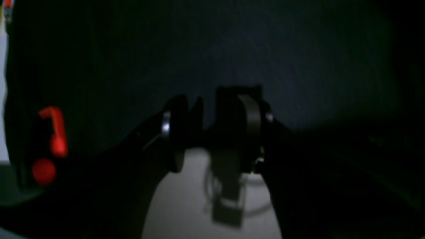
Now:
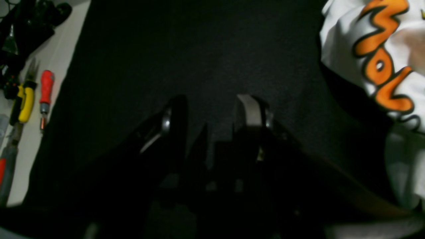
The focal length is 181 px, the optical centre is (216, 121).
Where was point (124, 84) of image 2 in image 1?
out of view
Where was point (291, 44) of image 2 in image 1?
out of view
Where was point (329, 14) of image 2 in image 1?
out of view
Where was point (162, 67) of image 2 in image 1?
out of view
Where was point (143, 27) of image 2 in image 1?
out of view
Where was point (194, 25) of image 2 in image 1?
out of view
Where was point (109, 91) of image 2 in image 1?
out of view
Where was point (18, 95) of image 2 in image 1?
out of view
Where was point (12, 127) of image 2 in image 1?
out of view
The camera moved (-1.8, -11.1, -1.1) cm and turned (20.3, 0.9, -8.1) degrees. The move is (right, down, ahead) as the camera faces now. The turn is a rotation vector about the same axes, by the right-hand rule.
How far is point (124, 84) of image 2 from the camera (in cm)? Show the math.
In image 1: out of view, so can't triangulate
Depth ≈ 30.5 cm
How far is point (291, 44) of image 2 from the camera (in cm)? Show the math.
In image 1: out of view, so can't triangulate
Depth ≈ 22.5 cm
